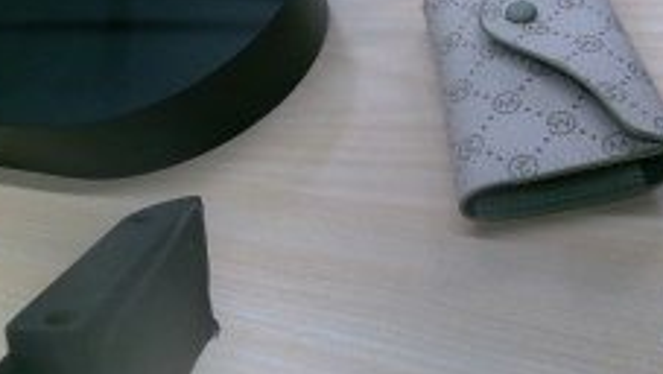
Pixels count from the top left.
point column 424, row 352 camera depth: 17.1 cm
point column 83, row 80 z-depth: 29.7 cm
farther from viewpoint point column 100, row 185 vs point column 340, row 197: point column 100, row 185
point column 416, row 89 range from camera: 23.7 cm
